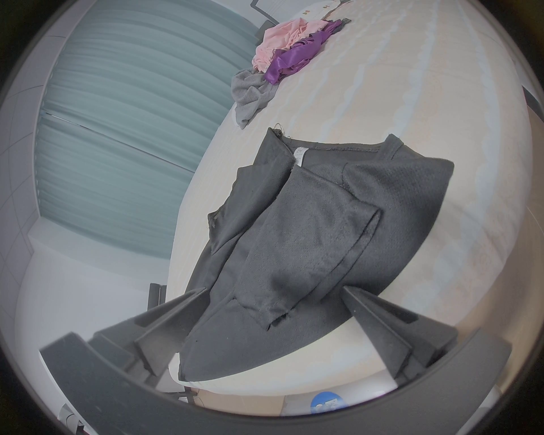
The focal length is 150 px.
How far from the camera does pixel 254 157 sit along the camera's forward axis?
0.265 m

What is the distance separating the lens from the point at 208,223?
0.880 ft

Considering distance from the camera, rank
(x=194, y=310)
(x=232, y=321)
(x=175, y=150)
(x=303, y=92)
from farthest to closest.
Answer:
(x=175, y=150)
(x=303, y=92)
(x=232, y=321)
(x=194, y=310)

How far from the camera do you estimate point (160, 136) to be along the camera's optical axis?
45.67 inches

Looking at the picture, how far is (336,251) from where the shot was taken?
92mm

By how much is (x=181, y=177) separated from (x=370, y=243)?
73.80 inches

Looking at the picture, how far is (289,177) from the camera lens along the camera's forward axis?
6.00 inches

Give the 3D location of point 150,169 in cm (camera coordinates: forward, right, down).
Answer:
(131.1, -136.3, -53.7)

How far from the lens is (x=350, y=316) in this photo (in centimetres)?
7.7

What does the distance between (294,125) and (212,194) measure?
30.9cm

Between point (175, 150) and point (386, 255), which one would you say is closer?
point (386, 255)

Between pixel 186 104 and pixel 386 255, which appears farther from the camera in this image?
pixel 186 104

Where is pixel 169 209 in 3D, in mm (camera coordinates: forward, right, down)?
(1678, -1350, -108)

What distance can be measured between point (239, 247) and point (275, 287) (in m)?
0.095

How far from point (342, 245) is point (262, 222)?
10.4 centimetres

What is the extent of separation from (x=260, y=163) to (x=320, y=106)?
0.121 metres

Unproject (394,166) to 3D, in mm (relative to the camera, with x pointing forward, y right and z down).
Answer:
(78, 83, -35)

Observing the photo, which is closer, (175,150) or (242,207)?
(242,207)

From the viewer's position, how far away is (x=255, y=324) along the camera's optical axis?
126 millimetres

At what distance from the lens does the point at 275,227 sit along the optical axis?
144 mm

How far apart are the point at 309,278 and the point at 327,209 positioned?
0.174ft

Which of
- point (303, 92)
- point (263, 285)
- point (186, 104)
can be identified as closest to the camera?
point (263, 285)

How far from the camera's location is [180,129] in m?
1.208
